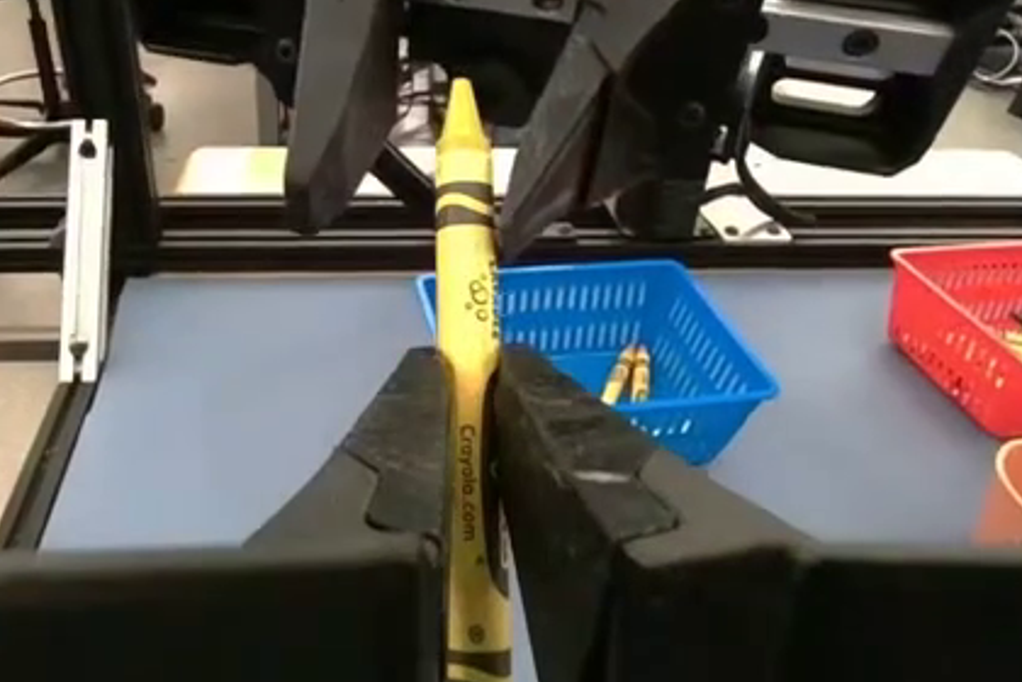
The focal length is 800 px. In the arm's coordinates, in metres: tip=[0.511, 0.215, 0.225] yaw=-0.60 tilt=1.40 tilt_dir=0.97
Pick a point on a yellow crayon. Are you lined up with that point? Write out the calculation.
Yellow crayon: pixel (465, 244)
Going straight down, the gripper lands at: (471, 398)
Gap right in the picture ≈ -0.001 m
Gap up in the picture ≈ 0.012 m
Picture right, in the arm's axes = (cos(yaw), sin(yaw)) = (cos(-0.60), sin(-0.60)) = (0.825, -0.565)
Picture up, in the arm's axes = (-sin(yaw), cos(yaw)) = (0.565, 0.825)
Move = gap right × picture right + gap up × picture up = -0.001 × (0.825, -0.565) + 0.012 × (0.565, 0.825) = (0.006, 0.010) m
Target = tip + move = (0.511, 0.215) + (0.006, 0.010) = (0.517, 0.225) m
Length of the move = √(0.006² + 0.010²) = 0.012 m
Lined up (within 0.02 m)? 0.012 < 0.02, so yes
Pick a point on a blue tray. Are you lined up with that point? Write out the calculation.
Blue tray: pixel (607, 354)
Going straight down, the gripper lands at: (471, 398)
Gap right in the picture ≈ 0.114 m
Gap up in the picture ≈ 0.287 m
Picture right, in the arm's axes = (cos(yaw), sin(yaw)) = (cos(-0.60), sin(-0.60)) = (0.825, -0.565)
Picture up, in the arm's axes = (-sin(yaw), cos(yaw)) = (0.565, 0.825)
Move = gap right × picture right + gap up × picture up = 0.114 × (0.825, -0.565) + 0.287 × (0.565, 0.825) = (0.256, 0.172) m
Target = tip + move = (0.511, 0.215) + (0.256, 0.172) = (0.767, 0.387) m
Length of the move = √(0.256² + 0.172²) = 0.308 m
Lined up (within 0.02 m)? 0.308 ≥ 0.02, so no
